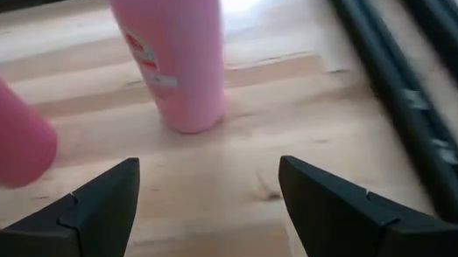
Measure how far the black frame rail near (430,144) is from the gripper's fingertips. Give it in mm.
157mm
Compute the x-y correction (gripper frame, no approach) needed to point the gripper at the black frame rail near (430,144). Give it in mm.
141mm to the right; 22mm down
